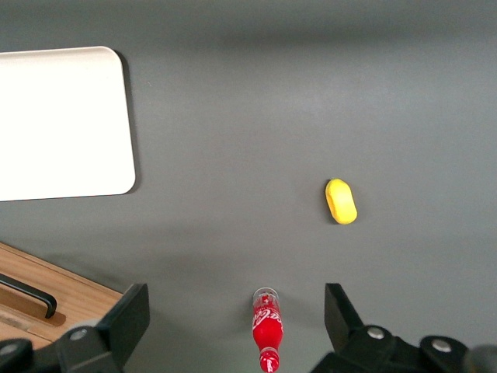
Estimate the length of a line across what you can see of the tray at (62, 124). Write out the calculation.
True size ≈ 26.8 cm
Edge pixels: (60, 49), (69, 196)
Apparent size = √((69 − 60)² + (196 − 49)²) = 147 px
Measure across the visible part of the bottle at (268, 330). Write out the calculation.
True size ≈ 5.1 cm
Edge pixels: (252, 330), (283, 330)
Apparent size = 283 − 252 = 31 px
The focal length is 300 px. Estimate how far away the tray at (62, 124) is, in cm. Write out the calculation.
Distance from the camera = focal length × true size / apparent size = 300 × 26.8 / 147 = 54.7 cm
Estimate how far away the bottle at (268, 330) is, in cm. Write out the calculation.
Distance from the camera = focal length × true size / apparent size = 300 × 5.1 / 31 = 49.4 cm
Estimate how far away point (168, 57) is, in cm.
53.5
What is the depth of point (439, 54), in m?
0.541
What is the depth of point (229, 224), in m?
0.585
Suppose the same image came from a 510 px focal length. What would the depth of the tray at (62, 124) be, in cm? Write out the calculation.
Distance from the camera = focal length × true size / apparent size = 510 × 26.8 / 147 = 93.0 cm
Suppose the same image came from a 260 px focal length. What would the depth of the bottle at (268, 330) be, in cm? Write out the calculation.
Distance from the camera = focal length × true size / apparent size = 260 × 5.1 / 31 = 42.8 cm
